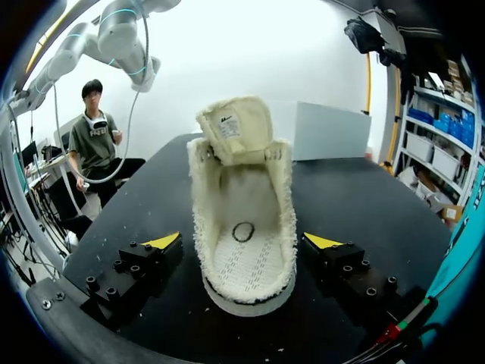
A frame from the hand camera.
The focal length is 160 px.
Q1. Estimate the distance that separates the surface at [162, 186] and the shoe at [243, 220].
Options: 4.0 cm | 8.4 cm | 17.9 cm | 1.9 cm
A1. 17.9 cm

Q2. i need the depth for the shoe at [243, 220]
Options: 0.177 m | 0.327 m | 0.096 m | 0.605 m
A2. 0.177 m

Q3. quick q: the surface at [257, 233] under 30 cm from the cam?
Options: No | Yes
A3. Yes

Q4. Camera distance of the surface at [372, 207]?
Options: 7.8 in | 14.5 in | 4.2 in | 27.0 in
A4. 7.8 in

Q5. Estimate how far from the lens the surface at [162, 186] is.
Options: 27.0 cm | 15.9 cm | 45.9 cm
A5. 27.0 cm

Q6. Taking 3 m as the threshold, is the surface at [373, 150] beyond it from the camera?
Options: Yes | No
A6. No

